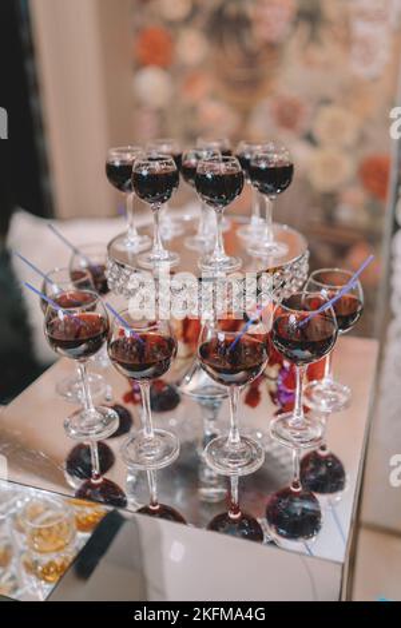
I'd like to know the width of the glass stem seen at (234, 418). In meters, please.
Approx. 0.007 metres
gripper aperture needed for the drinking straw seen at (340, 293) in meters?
Approx. 0.005 metres
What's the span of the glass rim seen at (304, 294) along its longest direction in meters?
Approx. 0.058 metres
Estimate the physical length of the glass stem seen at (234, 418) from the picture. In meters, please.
Approx. 0.068 metres
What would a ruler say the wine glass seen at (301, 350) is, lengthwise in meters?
Approx. 0.163 metres
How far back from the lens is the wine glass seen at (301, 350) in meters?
Approx. 1.019 metres
